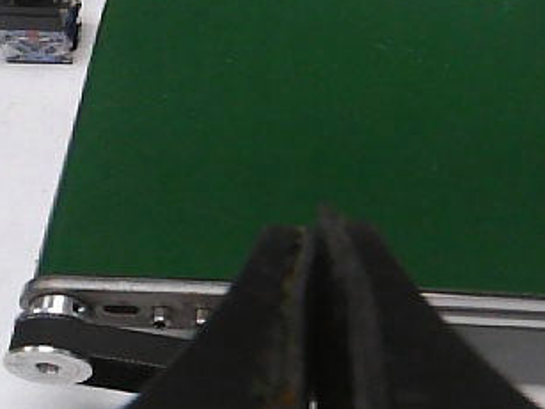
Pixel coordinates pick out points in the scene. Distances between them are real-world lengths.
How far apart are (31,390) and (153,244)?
0.278 feet

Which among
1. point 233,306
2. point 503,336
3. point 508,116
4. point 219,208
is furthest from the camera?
point 503,336

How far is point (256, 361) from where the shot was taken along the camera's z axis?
8.3 cm

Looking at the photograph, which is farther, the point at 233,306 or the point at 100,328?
the point at 100,328

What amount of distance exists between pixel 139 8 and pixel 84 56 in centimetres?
8.4

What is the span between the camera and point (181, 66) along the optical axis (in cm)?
34.7

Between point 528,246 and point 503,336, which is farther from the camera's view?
point 503,336

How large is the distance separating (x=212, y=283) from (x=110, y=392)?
7.7 centimetres

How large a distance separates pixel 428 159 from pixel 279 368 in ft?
0.816

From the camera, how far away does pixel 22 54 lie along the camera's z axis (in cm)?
42.7

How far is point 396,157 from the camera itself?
323mm

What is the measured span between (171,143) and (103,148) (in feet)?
0.081

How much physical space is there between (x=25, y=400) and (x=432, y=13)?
0.221 m

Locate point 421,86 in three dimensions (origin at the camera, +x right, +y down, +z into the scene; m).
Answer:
(0.059, -0.046, 0.341)

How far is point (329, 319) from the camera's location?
0.359 feet

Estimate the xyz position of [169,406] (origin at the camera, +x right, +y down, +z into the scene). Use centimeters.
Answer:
(-0.8, 1.6, 7.6)

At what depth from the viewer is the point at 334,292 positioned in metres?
0.107

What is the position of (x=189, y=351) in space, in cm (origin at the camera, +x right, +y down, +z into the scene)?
(-0.8, 1.4, 8.6)

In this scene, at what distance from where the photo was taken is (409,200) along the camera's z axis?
1.027ft

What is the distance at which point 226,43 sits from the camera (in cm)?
35.2

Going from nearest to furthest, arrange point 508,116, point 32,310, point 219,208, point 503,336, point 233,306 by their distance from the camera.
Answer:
point 233,306 → point 32,310 → point 219,208 → point 508,116 → point 503,336

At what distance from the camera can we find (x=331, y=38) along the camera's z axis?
35.4 centimetres

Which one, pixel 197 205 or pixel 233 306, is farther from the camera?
pixel 197 205
